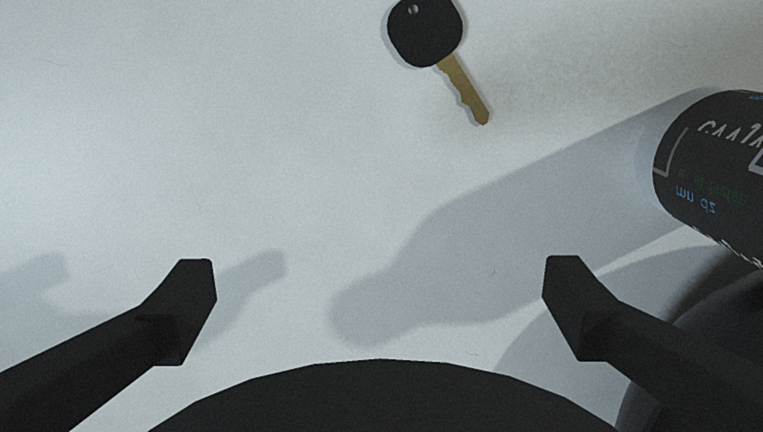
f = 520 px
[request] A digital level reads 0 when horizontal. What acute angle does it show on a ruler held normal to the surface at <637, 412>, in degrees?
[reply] 8 degrees
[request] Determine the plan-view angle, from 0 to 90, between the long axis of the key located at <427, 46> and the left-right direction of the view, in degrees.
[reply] 55 degrees
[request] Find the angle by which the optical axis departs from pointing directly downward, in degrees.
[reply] 19 degrees
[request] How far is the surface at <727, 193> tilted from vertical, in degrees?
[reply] 0 degrees
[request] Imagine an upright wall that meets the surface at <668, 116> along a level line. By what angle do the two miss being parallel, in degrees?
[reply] 0 degrees
